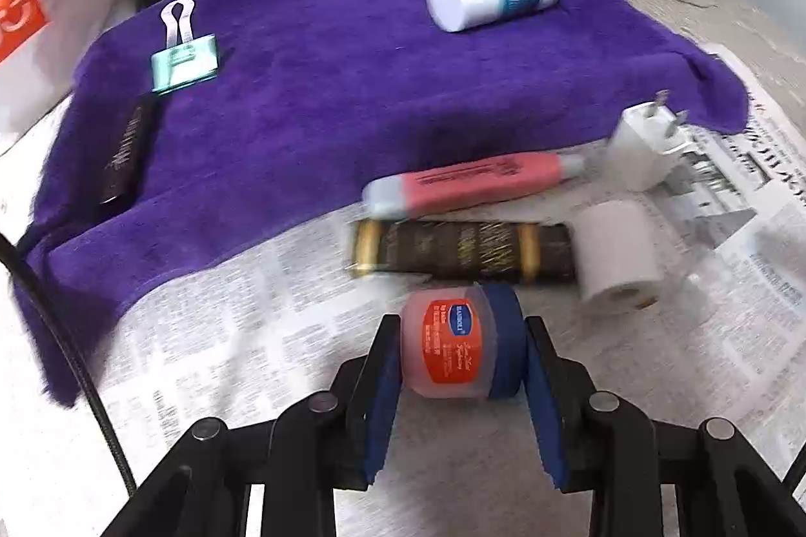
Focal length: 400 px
Operator: I'm curious how wide the small jar at <462, 338> is. Use centimetres.
Robot: About 3.4 centimeters.
Operator: Camera distance of the purple towel at <340, 88>? Use centimetres.
Robot: About 18.2 centimeters.
Operator: Depth reading at the small jar at <462, 338>? Use centimetres.
Robot: About 10.5 centimeters.
Operator: Distance of the small jar at <462, 338> relative to the purple towel at <340, 88>? Use centimetres.
Robot: About 14.0 centimeters.
